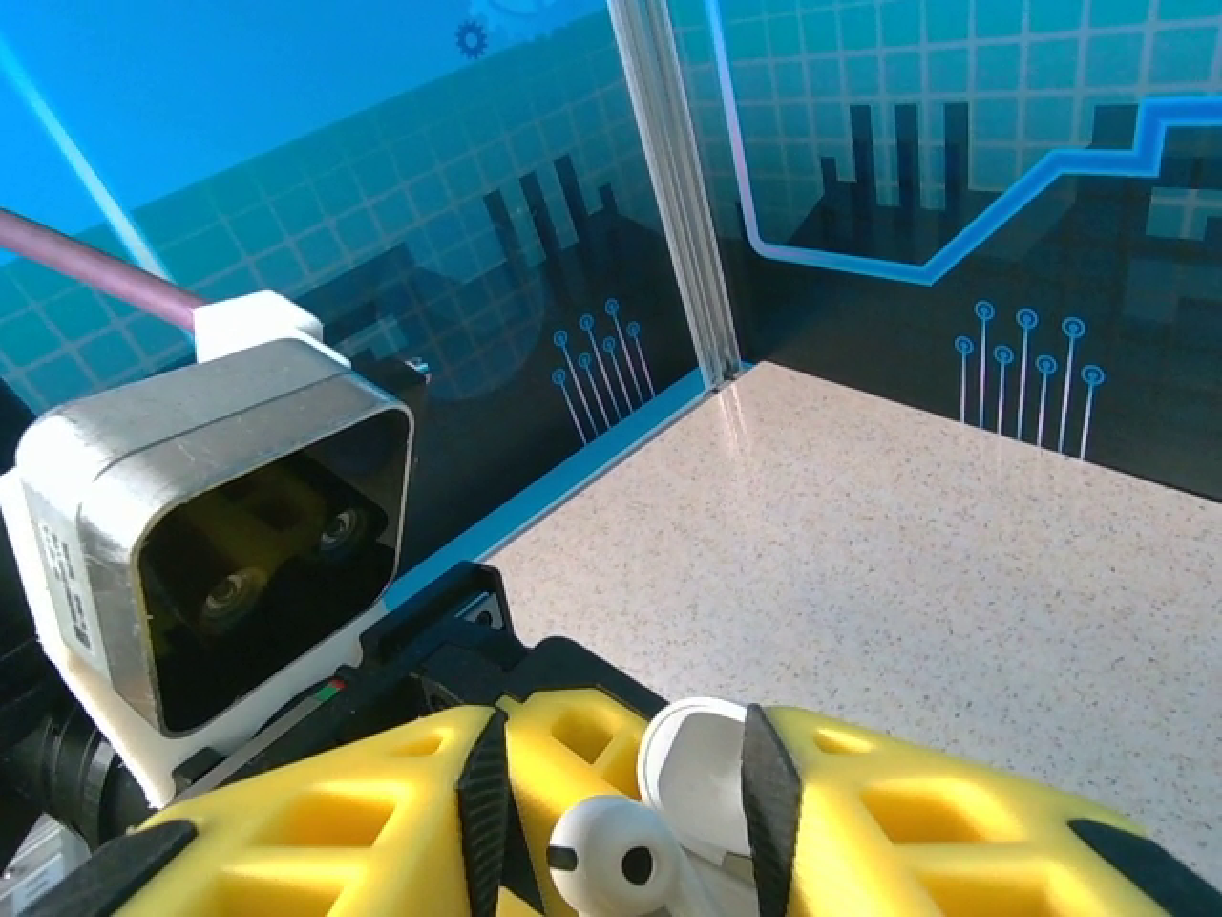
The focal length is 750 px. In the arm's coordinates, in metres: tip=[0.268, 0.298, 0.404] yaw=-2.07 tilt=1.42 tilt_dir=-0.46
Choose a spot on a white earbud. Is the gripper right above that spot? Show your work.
White earbud: pixel (617, 864)
Spot straight below the gripper: (649, 798)
Error right in the image: about -0.004 m
Error up in the image: about -0.009 m
Image right, in the arm's axes = (cos(yaw), sin(yaw)) = (cos(-2.07), sin(-2.07)) = (-0.479, -0.878)
Image up, in the arm's axes = (-sin(yaw), cos(yaw)) = (0.878, -0.479)
Move = error right * image right + error up * image up = -0.004 * (-0.479, -0.878) + (-0.009) * (0.878, -0.479) = (-0.006, 0.008) m
New position = tip + move = (0.268, 0.298) + (-0.006, 0.008) = (0.262, 0.306) m
Distance to move = sqrt((-0.006)^2 + 0.008^2) = 0.010 m
Lined up (within 0.02 m)? 0.010 < 0.02, so yes
